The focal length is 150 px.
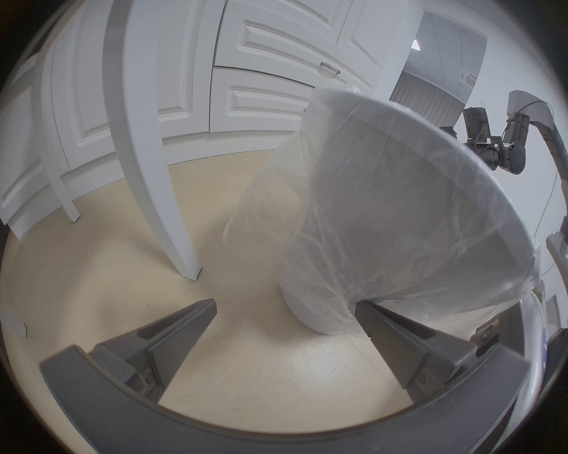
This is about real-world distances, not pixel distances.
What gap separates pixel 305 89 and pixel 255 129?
0.760 ft

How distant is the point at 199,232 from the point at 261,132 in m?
0.412

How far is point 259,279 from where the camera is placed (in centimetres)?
23.5

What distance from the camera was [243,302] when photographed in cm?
20.5

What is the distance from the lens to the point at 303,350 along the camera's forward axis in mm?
178

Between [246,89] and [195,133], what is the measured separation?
0.190 metres

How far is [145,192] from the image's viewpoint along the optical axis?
8.6cm

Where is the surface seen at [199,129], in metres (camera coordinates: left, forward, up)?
(0.233, 0.350, 0.271)

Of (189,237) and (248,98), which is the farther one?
(248,98)

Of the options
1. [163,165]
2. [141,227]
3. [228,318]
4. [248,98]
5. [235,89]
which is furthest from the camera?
[248,98]

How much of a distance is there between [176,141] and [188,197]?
7.36 inches

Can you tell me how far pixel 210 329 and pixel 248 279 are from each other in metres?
0.092

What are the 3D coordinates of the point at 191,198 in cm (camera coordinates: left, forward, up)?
(20.6, 31.1, 6.4)

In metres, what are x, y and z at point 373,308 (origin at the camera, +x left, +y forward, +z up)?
(-0.052, 0.075, -0.047)

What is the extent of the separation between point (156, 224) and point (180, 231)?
29 millimetres

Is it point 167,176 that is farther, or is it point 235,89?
point 235,89

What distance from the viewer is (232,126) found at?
1.328 feet

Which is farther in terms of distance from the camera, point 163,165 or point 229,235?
point 229,235

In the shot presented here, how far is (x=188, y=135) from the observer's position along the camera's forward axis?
346 mm

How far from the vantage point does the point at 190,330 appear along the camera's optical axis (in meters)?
0.063

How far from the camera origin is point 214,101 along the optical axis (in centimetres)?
31.7

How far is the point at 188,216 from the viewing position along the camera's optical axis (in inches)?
10.97

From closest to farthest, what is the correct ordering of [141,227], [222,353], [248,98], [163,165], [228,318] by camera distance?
[163,165], [222,353], [228,318], [141,227], [248,98]
